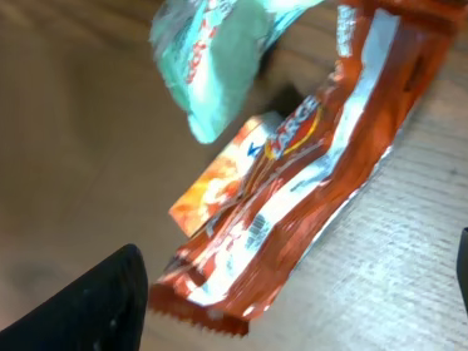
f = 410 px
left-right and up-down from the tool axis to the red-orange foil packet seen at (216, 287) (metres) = left by 0.031 and down by 0.061
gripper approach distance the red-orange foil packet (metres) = 0.053
